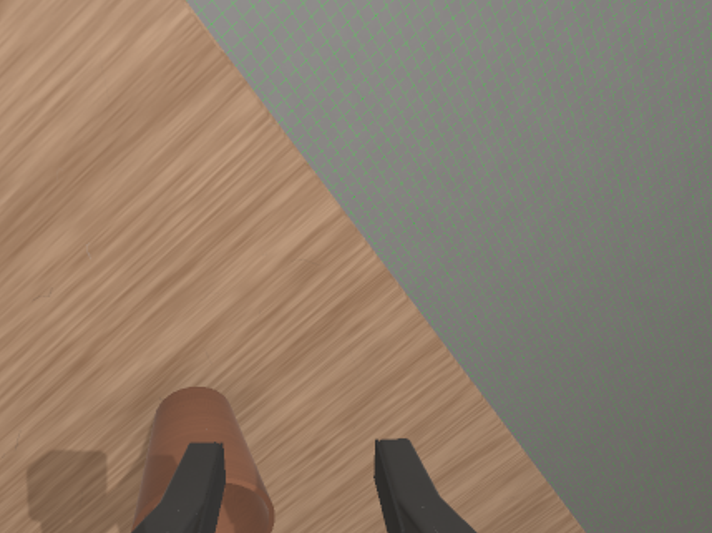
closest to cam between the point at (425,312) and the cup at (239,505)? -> the cup at (239,505)
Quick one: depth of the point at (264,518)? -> 23.2 centimetres
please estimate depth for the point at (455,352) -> 124.8 centimetres
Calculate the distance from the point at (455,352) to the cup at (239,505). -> 104.9 centimetres
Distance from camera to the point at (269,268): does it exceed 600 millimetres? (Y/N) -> N
